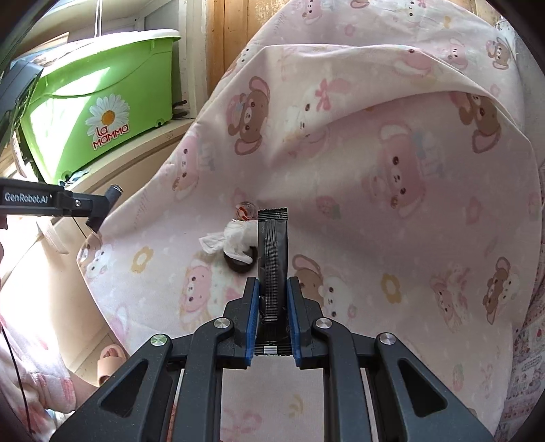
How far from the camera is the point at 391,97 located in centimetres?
11.3

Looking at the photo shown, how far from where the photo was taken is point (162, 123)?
456mm

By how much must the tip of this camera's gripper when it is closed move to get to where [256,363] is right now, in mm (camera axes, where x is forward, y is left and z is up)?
(5, 13, -65)

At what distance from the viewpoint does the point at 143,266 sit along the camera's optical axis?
19.0 cm

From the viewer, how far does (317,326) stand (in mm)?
75

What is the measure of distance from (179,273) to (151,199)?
0.10 m

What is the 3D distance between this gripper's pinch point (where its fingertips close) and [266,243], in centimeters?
2.8

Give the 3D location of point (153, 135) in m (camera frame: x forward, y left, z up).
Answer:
(0.419, 0.295, 0.233)

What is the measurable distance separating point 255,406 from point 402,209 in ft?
0.67

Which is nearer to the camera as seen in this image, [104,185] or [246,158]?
[246,158]

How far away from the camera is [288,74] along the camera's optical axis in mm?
171

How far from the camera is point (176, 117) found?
19.62 inches

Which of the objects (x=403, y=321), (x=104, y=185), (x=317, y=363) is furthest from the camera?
(x=104, y=185)

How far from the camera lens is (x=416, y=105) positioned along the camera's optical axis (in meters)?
0.11

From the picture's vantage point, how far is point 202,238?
7.96 inches

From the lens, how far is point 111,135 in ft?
1.11

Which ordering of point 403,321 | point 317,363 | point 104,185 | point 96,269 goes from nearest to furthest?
point 317,363 → point 403,321 → point 96,269 → point 104,185

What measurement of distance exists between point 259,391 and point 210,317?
75 millimetres

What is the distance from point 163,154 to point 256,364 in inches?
19.90

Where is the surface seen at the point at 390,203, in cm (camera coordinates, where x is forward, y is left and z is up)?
(16.7, -10.7, 2.4)

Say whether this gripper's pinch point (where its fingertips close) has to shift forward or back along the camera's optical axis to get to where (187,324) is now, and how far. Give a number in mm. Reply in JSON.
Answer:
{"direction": "forward", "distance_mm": 24}

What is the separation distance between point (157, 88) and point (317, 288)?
0.56m

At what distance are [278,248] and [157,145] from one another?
46.1 centimetres

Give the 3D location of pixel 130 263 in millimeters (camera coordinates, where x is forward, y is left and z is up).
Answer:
(190, 157, -38)

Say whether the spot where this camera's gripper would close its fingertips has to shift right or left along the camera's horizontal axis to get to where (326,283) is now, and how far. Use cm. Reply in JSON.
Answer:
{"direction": "right", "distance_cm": 5.0}

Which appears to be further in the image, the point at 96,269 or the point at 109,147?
the point at 109,147

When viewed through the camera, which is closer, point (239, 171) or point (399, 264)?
point (399, 264)
